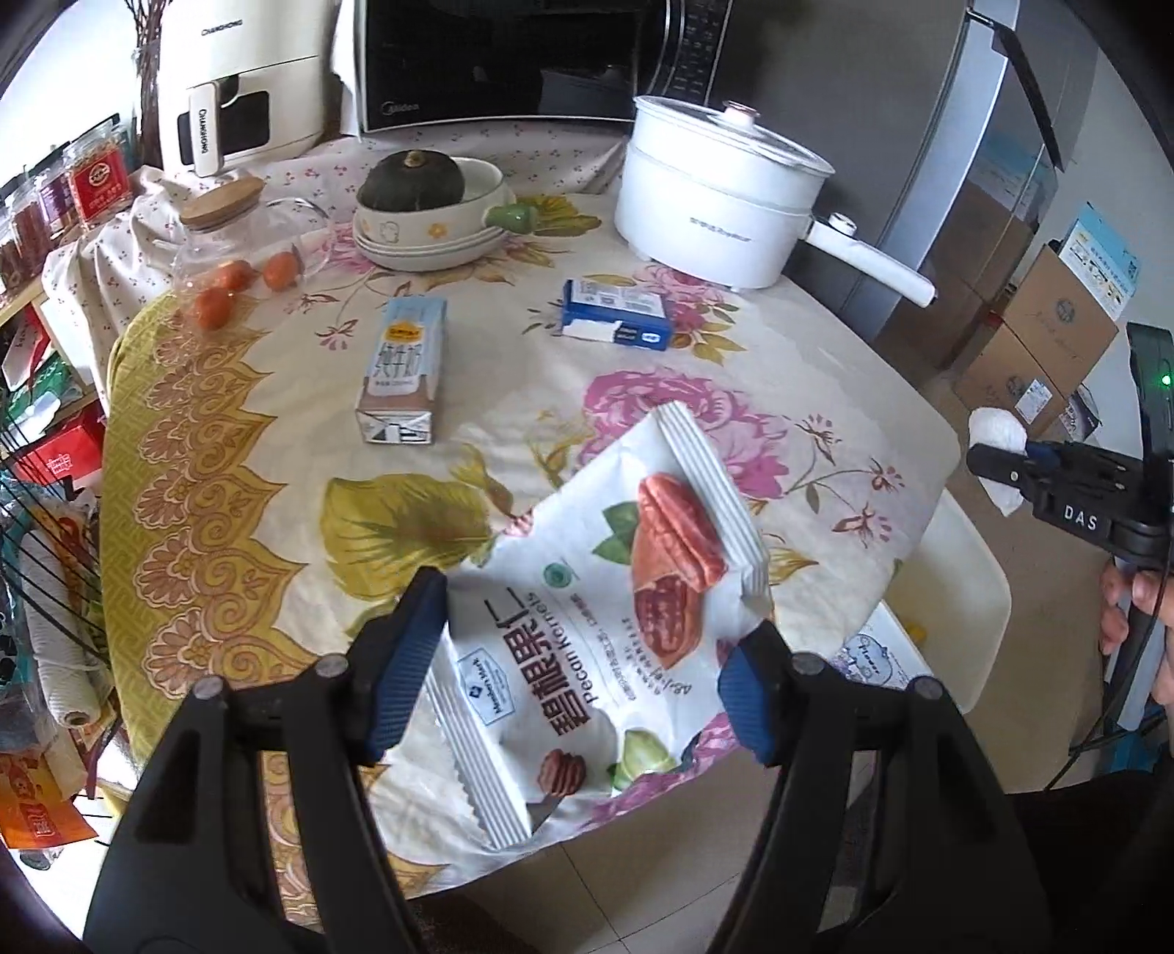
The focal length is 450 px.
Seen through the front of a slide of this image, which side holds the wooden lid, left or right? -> left
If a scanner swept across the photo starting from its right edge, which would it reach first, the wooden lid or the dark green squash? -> the dark green squash
